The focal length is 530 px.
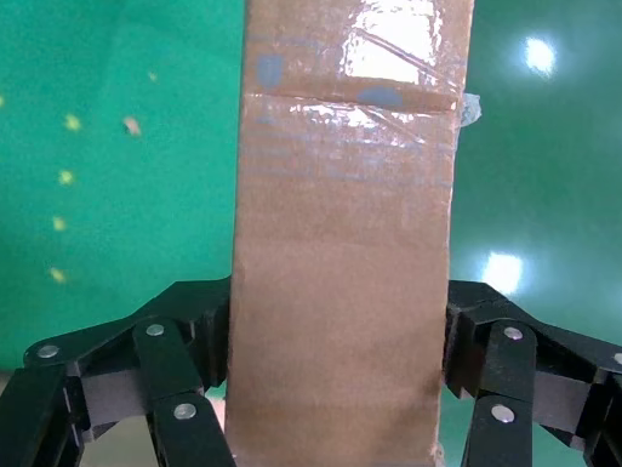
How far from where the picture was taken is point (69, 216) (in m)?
0.49

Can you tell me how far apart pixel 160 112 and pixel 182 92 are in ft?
0.11

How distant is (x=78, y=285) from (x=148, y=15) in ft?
0.93

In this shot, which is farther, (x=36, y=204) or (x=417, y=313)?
(x=36, y=204)

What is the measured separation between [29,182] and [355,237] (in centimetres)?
45.2

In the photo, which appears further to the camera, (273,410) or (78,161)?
(78,161)

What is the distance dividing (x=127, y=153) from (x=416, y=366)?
461mm

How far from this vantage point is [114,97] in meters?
0.52

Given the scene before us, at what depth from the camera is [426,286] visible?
0.414 ft

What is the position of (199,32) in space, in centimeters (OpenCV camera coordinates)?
(-11.9, -21.5, 56.5)

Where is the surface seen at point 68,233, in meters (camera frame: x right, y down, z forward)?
(-0.229, 0.000, 0.494)

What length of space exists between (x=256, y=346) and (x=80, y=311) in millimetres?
426

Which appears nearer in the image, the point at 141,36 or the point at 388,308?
the point at 388,308

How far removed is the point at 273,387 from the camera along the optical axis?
0.406 ft

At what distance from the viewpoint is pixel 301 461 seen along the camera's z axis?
0.12m

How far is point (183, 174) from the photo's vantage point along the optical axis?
54.8 centimetres

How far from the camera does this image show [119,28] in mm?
526

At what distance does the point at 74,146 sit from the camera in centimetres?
50.1

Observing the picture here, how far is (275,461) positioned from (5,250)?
44.1 centimetres

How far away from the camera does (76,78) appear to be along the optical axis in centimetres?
50.6

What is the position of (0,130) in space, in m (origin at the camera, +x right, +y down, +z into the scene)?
(-0.284, -0.094, 0.476)
